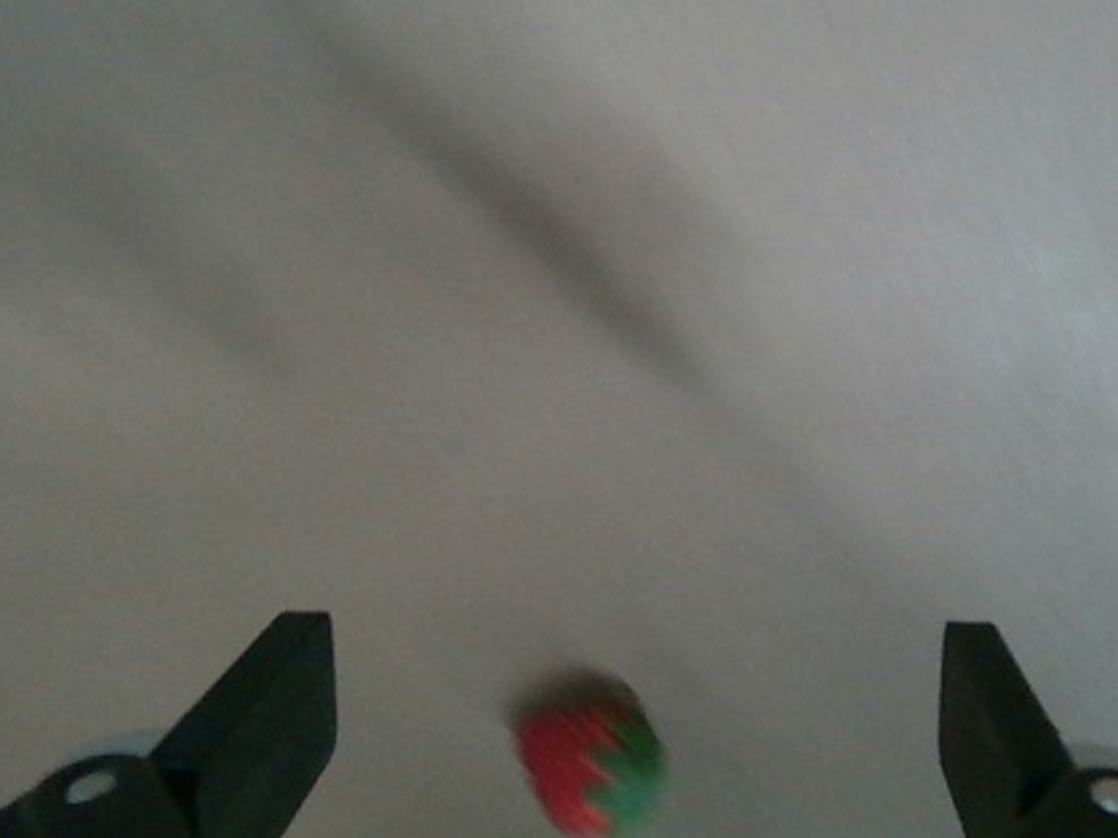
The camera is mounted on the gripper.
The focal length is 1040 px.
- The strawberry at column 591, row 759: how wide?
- Best guess: 3.4 centimetres.
